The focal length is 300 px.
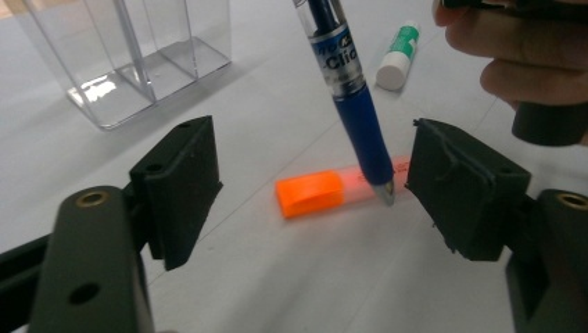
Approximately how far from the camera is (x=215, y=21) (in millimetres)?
235

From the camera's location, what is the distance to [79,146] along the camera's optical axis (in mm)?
206

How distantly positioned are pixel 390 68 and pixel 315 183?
0.473ft

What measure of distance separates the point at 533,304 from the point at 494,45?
0.11 meters

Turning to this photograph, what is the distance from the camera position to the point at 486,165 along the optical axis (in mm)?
79

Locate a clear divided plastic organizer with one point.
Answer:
(125, 63)

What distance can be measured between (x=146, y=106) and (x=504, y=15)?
0.23 metres

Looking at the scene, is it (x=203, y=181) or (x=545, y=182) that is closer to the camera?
(x=203, y=181)

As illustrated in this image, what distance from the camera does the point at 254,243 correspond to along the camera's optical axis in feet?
0.59

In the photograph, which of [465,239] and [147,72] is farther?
[147,72]

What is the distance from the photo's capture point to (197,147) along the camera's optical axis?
0.09 metres

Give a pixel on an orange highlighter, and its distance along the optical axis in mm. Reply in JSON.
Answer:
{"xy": [312, 193], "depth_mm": 188}

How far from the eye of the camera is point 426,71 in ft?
1.00

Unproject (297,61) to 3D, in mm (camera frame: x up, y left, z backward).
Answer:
(101, -3, -290)

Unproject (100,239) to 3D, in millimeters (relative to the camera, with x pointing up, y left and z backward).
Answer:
(-15, 39, -60)

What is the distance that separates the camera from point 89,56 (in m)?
0.17

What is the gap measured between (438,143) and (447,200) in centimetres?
1.8

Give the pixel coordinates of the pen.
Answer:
(355, 110)

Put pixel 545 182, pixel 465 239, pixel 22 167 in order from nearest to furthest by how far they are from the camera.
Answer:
1. pixel 465 239
2. pixel 22 167
3. pixel 545 182

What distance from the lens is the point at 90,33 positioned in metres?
0.17
